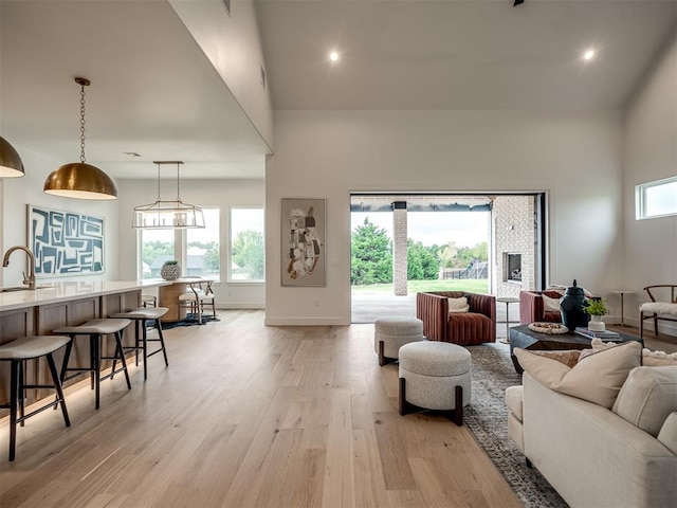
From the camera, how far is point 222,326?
622 cm

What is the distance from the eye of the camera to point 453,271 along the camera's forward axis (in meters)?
13.1

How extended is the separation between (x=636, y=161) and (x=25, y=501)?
8.31 metres

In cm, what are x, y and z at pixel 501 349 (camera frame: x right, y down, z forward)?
(211, 124, 461)

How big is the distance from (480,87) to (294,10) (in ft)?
10.4

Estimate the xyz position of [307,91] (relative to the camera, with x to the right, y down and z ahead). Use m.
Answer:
(-0.51, -2.68, 5.88)

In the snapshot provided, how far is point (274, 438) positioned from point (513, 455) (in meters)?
1.49

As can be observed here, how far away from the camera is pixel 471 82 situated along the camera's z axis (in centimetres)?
579

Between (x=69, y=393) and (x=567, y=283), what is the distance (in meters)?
7.12

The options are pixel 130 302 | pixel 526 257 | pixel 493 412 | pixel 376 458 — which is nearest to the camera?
pixel 376 458

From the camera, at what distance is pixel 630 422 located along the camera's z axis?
1373 millimetres

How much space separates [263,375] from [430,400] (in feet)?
5.83

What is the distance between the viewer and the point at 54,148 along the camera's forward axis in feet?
18.7

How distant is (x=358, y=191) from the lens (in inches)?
247

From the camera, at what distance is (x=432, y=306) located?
16.4 feet

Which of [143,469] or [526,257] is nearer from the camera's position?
[143,469]

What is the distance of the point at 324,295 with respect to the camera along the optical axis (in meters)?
6.21

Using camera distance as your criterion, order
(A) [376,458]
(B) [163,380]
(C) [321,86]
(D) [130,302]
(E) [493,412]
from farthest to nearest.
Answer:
(C) [321,86], (D) [130,302], (B) [163,380], (E) [493,412], (A) [376,458]

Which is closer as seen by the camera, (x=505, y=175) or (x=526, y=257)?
(x=505, y=175)

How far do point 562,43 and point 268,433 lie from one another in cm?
650

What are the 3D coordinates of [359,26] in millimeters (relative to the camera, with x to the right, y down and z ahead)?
(292, -3215, 5059)

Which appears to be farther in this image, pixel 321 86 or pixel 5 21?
pixel 321 86

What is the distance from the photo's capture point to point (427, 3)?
4891 millimetres
